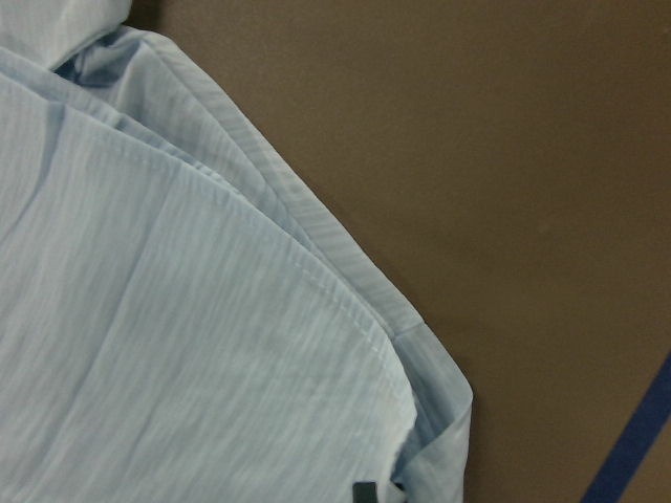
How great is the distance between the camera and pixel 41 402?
19.6 cm

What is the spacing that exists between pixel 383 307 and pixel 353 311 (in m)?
0.011

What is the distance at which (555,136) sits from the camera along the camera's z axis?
0.165m

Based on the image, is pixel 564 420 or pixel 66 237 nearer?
pixel 564 420

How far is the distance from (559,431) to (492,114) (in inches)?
4.37

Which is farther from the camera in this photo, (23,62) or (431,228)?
(23,62)

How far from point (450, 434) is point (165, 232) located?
12.8cm

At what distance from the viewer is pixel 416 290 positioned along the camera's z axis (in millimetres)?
173

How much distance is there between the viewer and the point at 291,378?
17.8 centimetres

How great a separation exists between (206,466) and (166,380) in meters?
0.036

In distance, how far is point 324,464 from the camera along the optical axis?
0.174 metres

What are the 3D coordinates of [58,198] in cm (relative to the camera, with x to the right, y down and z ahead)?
(-11.2, -2.1, 19.4)

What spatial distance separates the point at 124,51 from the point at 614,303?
0.200 m

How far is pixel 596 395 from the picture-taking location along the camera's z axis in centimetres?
16.2

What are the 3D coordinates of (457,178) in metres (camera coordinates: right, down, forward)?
(0.043, -0.025, 0.171)

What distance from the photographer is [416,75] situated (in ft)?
0.570

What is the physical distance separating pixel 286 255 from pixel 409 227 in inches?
1.80

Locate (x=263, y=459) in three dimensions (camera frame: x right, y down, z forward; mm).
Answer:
(-27, 78, 179)

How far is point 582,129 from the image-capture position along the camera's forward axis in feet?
0.538

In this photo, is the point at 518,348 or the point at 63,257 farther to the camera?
the point at 63,257

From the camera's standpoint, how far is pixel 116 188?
0.618ft
